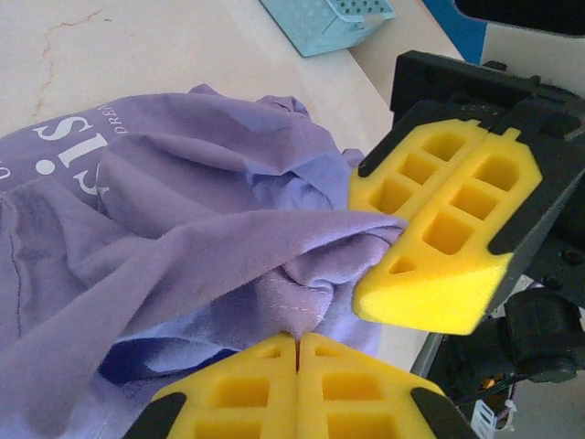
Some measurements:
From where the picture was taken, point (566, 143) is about 0.095m away.
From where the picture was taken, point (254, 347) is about 0.083m away.
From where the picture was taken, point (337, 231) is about 0.093m away.
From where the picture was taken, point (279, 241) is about 0.098m away.
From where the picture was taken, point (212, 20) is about 0.446m away.
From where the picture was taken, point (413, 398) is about 0.061m away.
